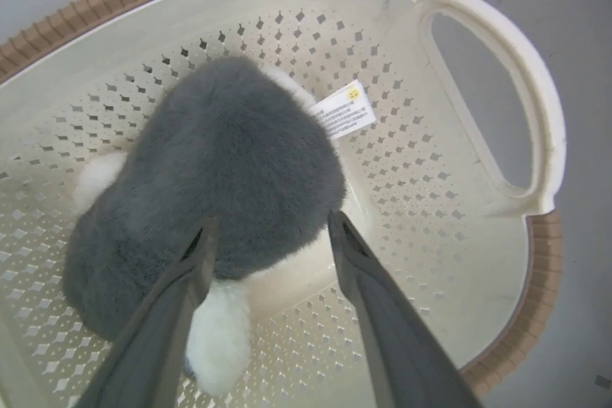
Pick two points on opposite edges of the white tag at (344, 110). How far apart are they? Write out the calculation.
Real span ~ 2.9 cm
Edges: (334, 93), (356, 129)
Apparent span = sqrt((356 - 334)**2 + (129 - 93)**2) = 42 px
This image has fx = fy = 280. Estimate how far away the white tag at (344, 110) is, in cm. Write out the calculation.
Depth = focal length * real span / apparent span = 280 * 2.9 / 42 = 19.3 cm
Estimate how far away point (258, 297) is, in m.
0.266
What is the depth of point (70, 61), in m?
0.158
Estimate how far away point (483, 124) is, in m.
0.291
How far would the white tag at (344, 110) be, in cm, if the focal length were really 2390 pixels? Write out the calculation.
Depth = focal length * real span / apparent span = 2390 * 2.9 / 42 = 165.0 cm
